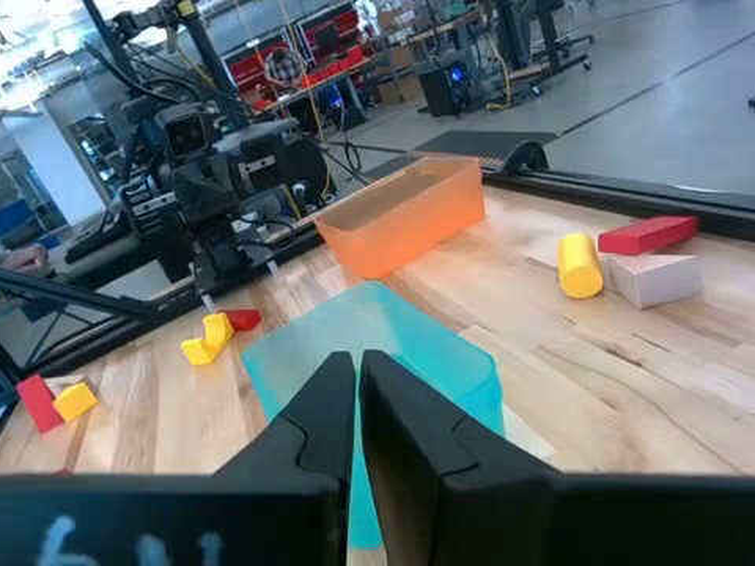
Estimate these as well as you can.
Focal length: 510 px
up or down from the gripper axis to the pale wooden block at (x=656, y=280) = down
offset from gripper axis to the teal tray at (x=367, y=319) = 0.037 m right and 0.125 m down
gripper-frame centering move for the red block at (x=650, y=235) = 0.242 m right and 0.041 m down
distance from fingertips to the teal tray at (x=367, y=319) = 0.329 m
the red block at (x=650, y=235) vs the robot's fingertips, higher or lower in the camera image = higher
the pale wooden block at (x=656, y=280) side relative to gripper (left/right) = right
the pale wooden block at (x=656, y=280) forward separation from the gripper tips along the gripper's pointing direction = 0.234 m
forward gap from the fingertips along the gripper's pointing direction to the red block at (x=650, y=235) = 0.270 m
